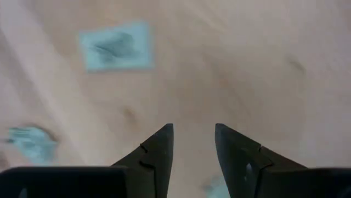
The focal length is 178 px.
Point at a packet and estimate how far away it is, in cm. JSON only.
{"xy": [117, 47], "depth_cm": 14.7}
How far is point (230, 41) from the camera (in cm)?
12.5
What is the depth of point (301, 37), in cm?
11.4
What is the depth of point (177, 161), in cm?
14.8
